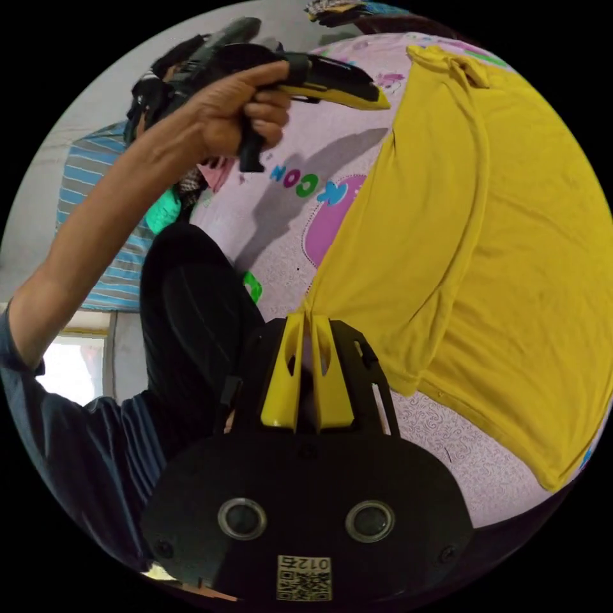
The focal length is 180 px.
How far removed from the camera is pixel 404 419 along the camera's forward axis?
15.0 centimetres

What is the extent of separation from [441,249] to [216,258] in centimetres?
32.4

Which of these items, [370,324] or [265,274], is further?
[265,274]

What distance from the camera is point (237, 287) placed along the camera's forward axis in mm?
295

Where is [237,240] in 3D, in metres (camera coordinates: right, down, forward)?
(-0.155, -0.161, 0.370)

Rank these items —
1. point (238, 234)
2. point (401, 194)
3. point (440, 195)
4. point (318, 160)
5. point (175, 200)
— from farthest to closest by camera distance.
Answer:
point (175, 200) → point (238, 234) → point (318, 160) → point (401, 194) → point (440, 195)

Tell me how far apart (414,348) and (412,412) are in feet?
0.224

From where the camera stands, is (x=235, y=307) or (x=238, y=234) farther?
(x=238, y=234)

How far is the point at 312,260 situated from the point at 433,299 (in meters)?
0.155

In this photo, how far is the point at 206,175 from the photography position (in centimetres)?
45.7

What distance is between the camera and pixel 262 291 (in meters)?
0.306

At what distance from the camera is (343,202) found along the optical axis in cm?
20.6

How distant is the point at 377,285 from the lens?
167 millimetres

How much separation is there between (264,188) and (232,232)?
0.443 ft

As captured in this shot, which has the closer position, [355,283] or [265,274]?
[355,283]

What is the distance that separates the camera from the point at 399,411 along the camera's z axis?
154mm

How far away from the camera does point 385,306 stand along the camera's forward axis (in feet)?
0.536

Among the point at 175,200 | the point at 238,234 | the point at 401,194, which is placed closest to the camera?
the point at 401,194

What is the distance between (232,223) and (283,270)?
0.249m

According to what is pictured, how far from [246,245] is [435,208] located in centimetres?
33.4

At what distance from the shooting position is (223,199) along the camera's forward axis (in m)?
0.449

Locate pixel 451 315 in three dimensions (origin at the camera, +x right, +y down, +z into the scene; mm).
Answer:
(127, 4, 128)

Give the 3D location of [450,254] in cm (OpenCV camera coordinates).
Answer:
(13.1, -5.2, 12.7)
